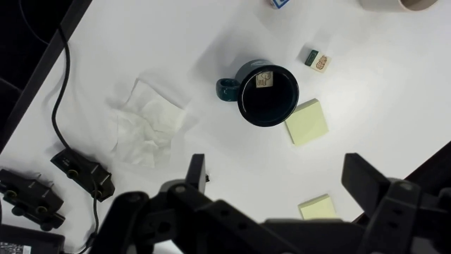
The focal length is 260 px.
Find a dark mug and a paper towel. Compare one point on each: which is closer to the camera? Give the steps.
Dark mug: pixel (270, 95), depth ≈ 47.3 cm
Paper towel: pixel (146, 127), depth ≈ 52.5 cm
Depths: 47.3 < 52.5
Closer: dark mug
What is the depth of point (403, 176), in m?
0.645
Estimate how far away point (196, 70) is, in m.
0.486
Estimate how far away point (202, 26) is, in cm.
45.4
